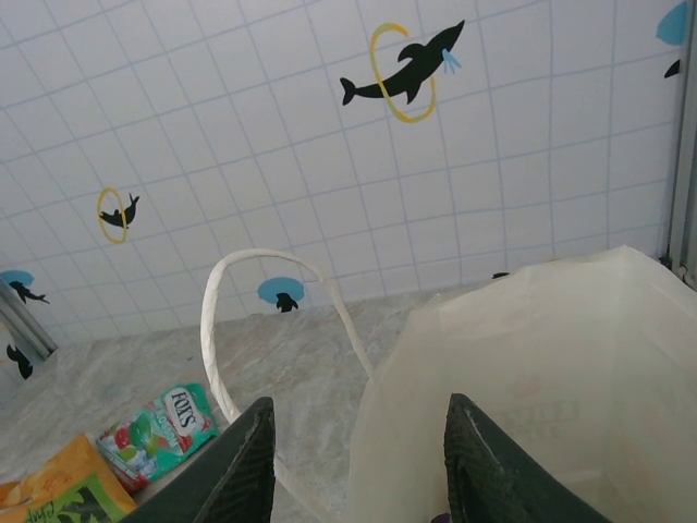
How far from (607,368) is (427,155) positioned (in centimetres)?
41.2

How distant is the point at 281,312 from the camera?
804mm

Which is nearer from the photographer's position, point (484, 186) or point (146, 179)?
point (484, 186)

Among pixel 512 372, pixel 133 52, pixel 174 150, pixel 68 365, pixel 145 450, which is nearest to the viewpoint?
pixel 512 372

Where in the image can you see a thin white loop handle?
[208,328]

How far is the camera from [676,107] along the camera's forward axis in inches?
21.33

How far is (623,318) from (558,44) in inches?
16.55

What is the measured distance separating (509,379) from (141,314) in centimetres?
77.7

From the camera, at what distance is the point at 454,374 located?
270 mm

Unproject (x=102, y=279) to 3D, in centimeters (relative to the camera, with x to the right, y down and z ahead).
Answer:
(-48.0, 3.3, 81.3)

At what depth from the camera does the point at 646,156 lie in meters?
0.579

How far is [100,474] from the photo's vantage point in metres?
0.489

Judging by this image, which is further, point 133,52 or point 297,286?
point 297,286

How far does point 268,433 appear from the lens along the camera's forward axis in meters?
0.090

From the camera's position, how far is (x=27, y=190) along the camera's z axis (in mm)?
725

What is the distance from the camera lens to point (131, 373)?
74.1 centimetres

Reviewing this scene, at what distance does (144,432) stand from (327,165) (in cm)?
44.7

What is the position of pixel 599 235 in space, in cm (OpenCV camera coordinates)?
(37.9, -4.0, 64.9)
